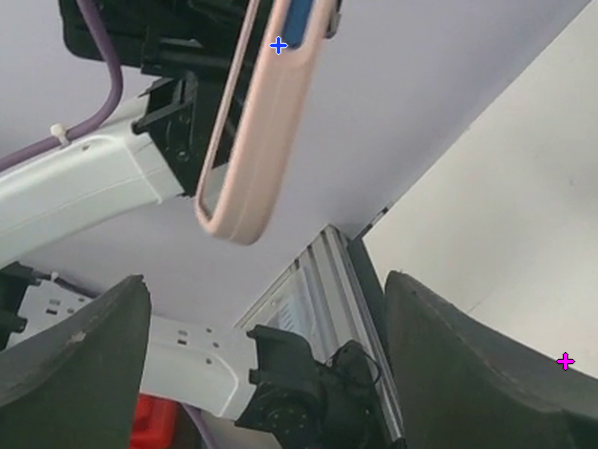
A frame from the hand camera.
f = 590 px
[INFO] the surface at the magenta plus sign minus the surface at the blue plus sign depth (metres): 0.33
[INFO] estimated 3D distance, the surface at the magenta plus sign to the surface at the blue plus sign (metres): 0.41
